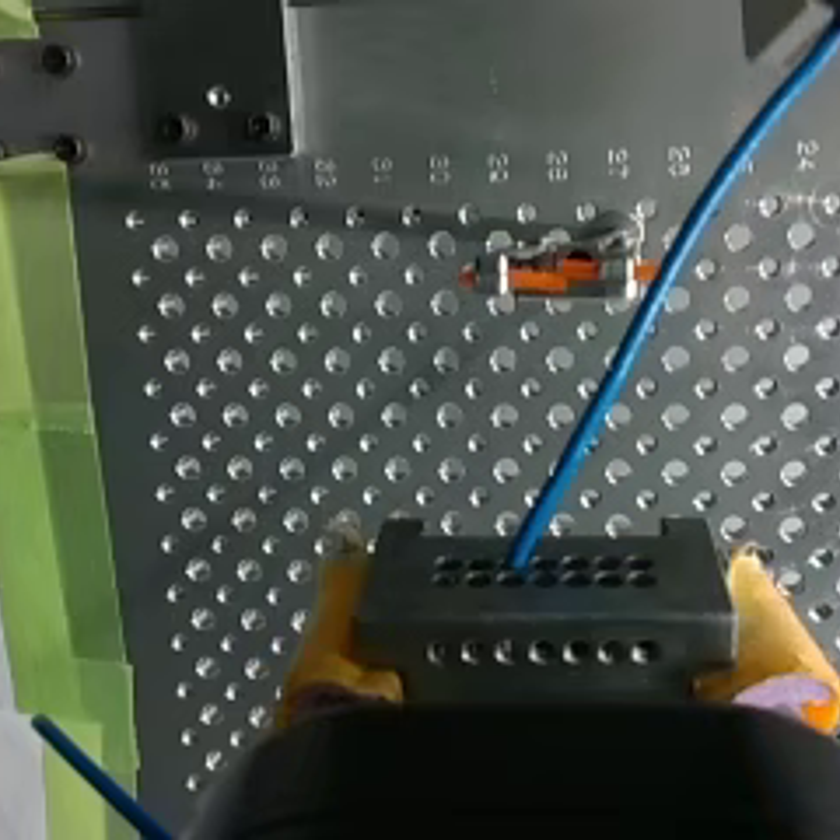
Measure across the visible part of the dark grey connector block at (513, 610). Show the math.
Real size ≈ 4.1 cm
Endpoints: (358, 610), (733, 610)
Size in pixels = 733 − 358 = 375 px
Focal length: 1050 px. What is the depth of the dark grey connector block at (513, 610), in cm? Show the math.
Depth = focal length × real size / size in pixels = 1050 × 4.1 / 375 = 11.5 cm
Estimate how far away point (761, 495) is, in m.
0.37
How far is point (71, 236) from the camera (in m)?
0.38
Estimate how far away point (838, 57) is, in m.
0.33
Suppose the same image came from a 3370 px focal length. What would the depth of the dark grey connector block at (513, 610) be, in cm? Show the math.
Depth = focal length × real size / size in pixels = 3370 × 4.1 / 375 = 36.8 cm
